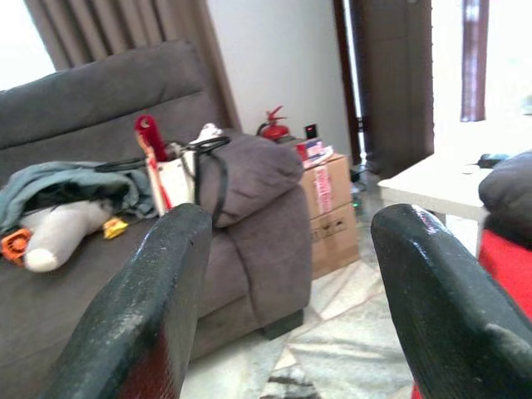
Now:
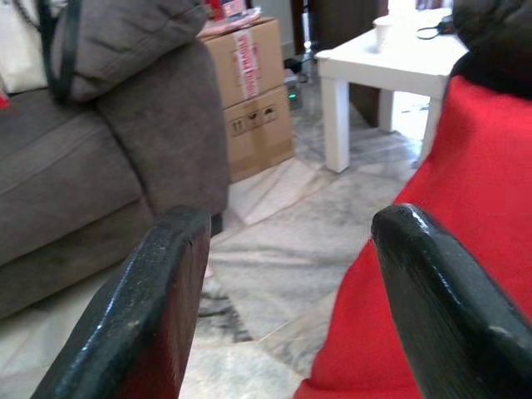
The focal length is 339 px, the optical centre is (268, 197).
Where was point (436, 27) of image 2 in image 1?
[477, 164]
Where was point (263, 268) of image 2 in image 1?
[341, 360]
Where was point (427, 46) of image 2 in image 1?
[471, 180]
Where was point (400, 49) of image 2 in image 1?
[447, 182]
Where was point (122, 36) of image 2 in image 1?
[253, 188]
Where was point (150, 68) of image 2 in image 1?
[266, 205]
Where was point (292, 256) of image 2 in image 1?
[365, 350]
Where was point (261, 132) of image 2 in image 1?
[332, 239]
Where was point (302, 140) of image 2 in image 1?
[365, 244]
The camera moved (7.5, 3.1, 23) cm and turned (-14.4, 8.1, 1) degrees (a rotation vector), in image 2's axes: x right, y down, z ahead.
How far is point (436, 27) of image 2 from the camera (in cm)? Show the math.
Match in image 1: (477, 164)
Lens distortion: small
With the camera's turn undone = (477, 164) rotated by (14.4, -8.1, -1) degrees = (424, 76)
Shift in y = 76 - 27 = 49 px
Pixels from centre = 76 - 197 = -121 px
Depth = (focal length * move down - pixels from centre * move ahead) / shift = (339 * 3.1 - (-121) * 23) / 49 = (1050.9 - (-2783)) / 49 = 3833.9 / 49 = 78.2 cm
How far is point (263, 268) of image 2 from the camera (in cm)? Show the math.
Match in image 1: (341, 360)
Lens distortion: small
With the camera's turn undone = (341, 360) rotated by (14.4, -8.1, -1) degrees = (290, 262)
Shift in x = 290 - 263 = 27 px
Pixels from centre = 290 - 268 = 22 px
Depth = (focal length * move right - pixels from centre * move ahead) / shift = (339 * 7.5 - 22 * 23) / 27 = (2542.5 - 506) / 27 = 2036.5 / 27 = 75.4 cm
